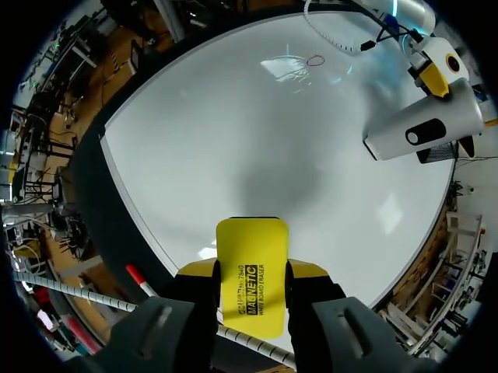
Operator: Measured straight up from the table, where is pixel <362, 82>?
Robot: 0.0 cm
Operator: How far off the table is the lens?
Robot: 19.5 cm
